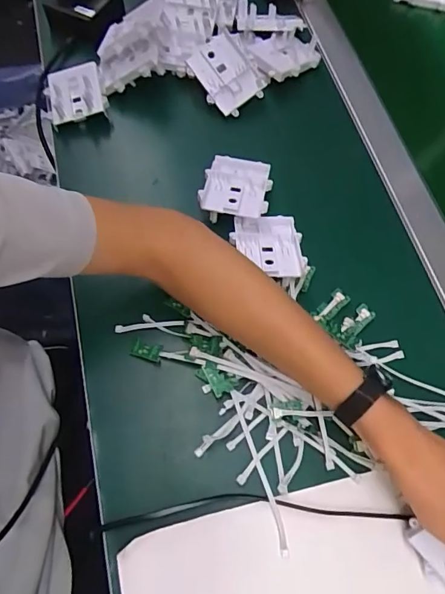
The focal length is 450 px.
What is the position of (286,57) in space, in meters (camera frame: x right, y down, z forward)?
(0.076, -0.287, 0.541)

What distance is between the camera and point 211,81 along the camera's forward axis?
1.709 ft

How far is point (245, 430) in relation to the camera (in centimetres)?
38.4

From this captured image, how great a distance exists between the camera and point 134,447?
382 millimetres

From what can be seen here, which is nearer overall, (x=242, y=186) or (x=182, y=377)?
(x=182, y=377)

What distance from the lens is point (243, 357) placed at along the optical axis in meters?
0.401

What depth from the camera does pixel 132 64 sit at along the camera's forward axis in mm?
523

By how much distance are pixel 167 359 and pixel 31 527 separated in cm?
21.2

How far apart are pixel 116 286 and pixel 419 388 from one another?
0.968 ft

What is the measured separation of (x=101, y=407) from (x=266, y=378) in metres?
0.145

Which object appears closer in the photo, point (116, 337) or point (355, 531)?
point (355, 531)

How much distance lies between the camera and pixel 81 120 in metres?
0.505

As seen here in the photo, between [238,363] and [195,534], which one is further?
[238,363]

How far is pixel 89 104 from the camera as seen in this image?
488mm

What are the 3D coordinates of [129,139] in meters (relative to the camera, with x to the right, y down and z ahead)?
(-0.109, -0.185, 0.531)

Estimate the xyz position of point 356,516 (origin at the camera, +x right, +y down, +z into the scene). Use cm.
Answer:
(10.7, 17.5, 36.1)

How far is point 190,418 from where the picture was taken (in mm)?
392

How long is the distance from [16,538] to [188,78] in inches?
20.32

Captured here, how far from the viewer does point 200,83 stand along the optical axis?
1.709 ft

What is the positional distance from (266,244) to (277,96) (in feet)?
0.685

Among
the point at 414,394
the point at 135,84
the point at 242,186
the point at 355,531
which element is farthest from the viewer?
the point at 135,84

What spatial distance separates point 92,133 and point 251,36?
0.749 feet

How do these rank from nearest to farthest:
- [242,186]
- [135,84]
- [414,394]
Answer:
1. [414,394]
2. [242,186]
3. [135,84]
